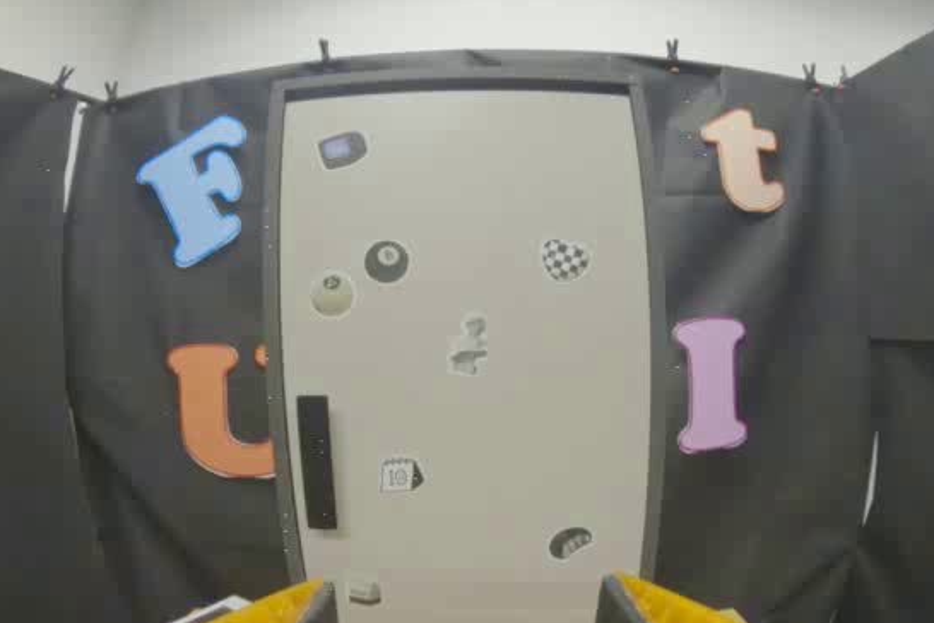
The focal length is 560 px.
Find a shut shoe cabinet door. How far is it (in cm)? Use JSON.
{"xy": [467, 397], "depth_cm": 53.0}
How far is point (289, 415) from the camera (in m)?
0.531
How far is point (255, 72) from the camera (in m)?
1.055
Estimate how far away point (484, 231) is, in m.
0.514
